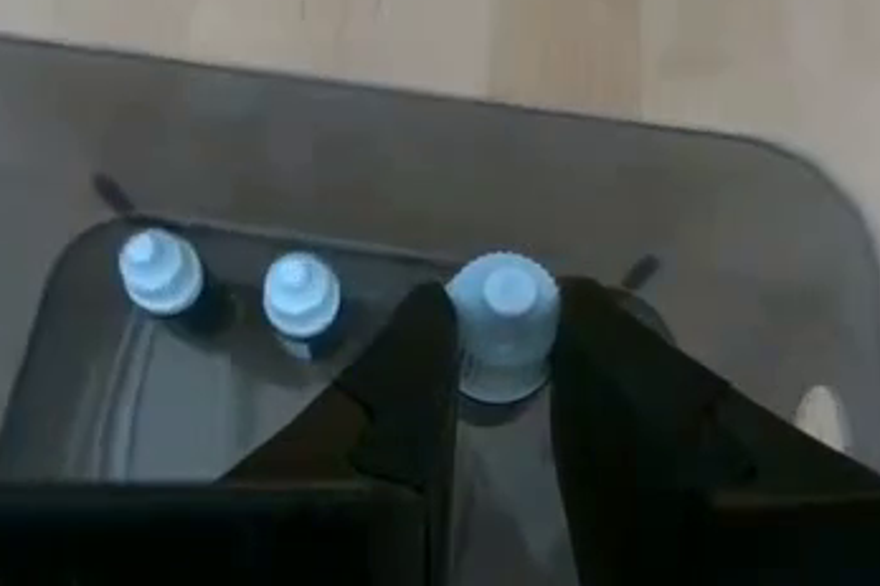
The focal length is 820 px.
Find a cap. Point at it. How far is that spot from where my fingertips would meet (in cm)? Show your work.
Where the fingertips would meet: pixel (476, 324), depth ~ 11.0 cm
Cap: pixel (158, 265), depth ~ 19.0 cm
Ahead = object depth - fingertip depth = 19.0 - 11.0 = 8.0 cm
Right of the fingertips ~ -6.6 cm
Down from the fingertips ~ 0.0 cm
Straight-line distance = sqrt(ahead**2 + right**2 + down**2) = sqrt(8.0**2 + (-6.6)**2 + 0.0**2) = 10.4 cm
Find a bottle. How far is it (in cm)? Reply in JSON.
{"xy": [503, 287], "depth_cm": 9.9}
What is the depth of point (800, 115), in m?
0.26
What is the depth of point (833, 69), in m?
0.26
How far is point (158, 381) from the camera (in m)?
0.22
